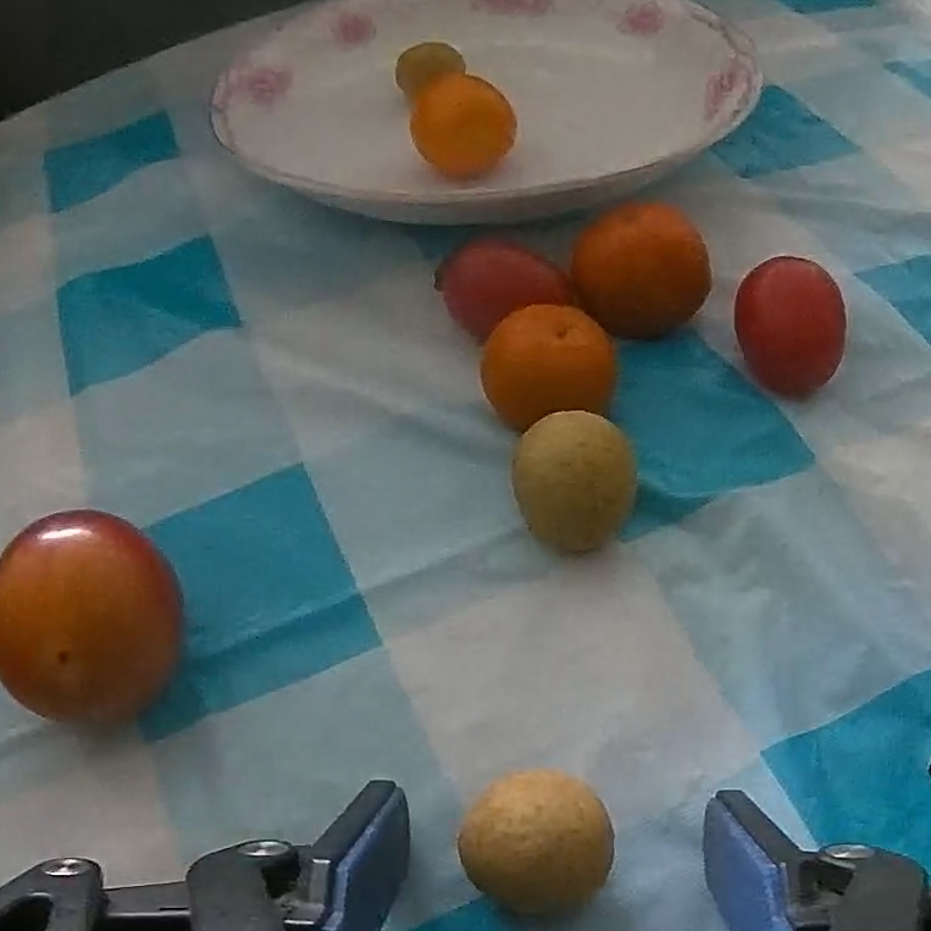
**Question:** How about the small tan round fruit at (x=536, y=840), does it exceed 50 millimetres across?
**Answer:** no

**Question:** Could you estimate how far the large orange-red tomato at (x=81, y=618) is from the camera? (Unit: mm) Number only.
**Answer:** 153

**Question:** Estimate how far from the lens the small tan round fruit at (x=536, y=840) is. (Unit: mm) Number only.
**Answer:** 145

